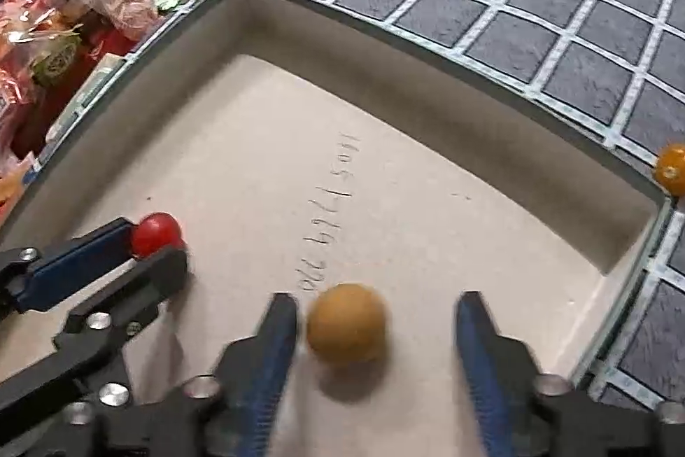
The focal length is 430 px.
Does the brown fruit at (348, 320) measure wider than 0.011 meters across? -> Yes
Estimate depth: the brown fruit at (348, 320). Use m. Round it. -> Roughly 0.12 meters from the viewpoint.
